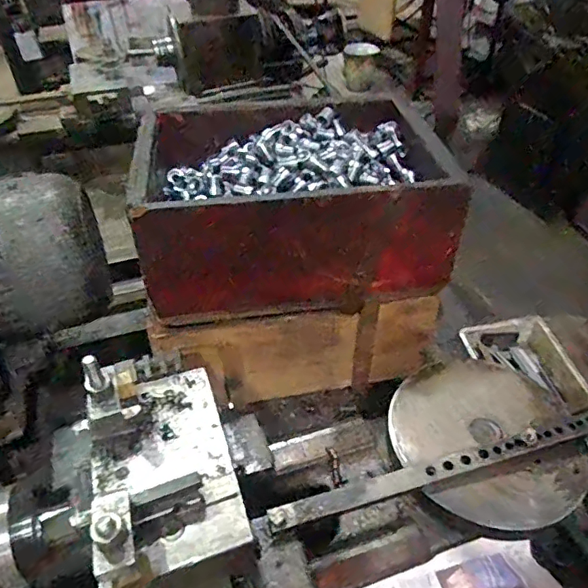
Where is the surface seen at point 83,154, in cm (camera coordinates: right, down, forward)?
(-46.2, -30.7, 114.6)

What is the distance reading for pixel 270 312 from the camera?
0.628m

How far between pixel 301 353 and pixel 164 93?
879mm

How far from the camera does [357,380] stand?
2.328 feet

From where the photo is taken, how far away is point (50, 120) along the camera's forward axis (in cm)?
112.8

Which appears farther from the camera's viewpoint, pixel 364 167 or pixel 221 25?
pixel 221 25

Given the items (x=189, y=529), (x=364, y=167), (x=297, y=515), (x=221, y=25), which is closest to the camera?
(x=189, y=529)

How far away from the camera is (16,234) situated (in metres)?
0.577

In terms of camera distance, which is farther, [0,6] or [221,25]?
[0,6]

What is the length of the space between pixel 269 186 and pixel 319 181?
0.057 metres

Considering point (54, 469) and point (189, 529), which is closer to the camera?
point (189, 529)

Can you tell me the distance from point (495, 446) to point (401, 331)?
0.673 feet

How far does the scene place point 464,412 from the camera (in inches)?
20.93

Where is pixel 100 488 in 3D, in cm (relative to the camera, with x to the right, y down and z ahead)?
(-15.8, 15.9, 42.6)

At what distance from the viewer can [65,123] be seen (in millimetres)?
1127

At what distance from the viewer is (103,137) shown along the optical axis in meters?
1.106

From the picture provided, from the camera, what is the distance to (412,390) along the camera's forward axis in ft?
1.824

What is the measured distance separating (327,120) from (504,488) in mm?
474

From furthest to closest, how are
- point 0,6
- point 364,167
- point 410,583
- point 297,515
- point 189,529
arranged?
1. point 0,6
2. point 364,167
3. point 410,583
4. point 297,515
5. point 189,529

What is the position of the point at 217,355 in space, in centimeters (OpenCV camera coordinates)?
(-9.4, 7.6, 64.2)

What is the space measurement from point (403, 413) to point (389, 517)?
0.327 feet

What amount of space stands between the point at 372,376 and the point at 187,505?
37.0 cm

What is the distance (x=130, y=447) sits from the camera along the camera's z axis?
17.75 inches
